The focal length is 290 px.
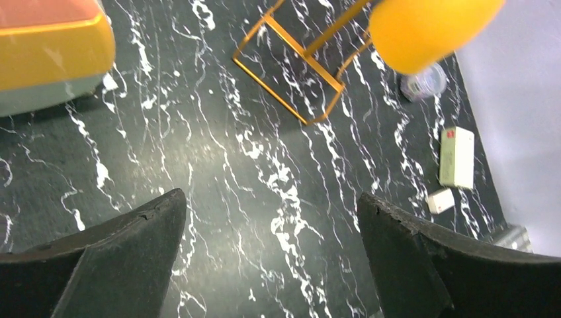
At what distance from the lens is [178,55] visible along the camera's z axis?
0.377m

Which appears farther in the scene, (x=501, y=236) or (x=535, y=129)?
(x=501, y=236)

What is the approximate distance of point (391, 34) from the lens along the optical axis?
265 mm

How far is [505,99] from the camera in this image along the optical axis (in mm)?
607

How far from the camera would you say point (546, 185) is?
0.593m

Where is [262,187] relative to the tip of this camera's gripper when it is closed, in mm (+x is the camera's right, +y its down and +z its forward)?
(-15, 18, 259)

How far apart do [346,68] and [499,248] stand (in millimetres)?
460

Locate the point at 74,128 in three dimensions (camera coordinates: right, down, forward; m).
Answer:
(-0.228, -0.037, 0.321)

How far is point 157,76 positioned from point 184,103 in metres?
0.046

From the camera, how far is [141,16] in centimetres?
36.2

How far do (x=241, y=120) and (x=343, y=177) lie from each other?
0.621 feet

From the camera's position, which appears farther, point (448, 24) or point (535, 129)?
point (535, 129)

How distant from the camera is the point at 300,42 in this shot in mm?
459

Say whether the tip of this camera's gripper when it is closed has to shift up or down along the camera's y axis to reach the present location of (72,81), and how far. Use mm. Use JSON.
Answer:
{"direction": "up", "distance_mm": 87}

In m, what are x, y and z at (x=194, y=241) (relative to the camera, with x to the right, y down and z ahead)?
(-0.102, 0.101, 0.363)

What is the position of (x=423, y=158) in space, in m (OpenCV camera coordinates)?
(0.287, -0.006, 0.551)

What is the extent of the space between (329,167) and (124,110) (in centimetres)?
30.2

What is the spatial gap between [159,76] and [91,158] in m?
0.128

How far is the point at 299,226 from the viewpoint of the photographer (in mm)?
426

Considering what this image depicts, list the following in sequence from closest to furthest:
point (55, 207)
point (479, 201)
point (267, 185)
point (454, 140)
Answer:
point (55, 207) < point (267, 185) < point (454, 140) < point (479, 201)

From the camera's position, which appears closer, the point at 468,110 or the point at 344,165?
the point at 344,165

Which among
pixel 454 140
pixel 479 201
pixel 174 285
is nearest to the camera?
pixel 174 285

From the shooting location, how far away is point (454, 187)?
580 mm

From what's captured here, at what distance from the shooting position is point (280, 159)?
424 mm

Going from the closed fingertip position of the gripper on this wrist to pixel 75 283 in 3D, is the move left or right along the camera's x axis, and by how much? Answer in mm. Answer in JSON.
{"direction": "left", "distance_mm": 45}

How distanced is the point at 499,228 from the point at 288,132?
21.85 inches

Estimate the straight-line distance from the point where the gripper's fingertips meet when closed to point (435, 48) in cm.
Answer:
21.6
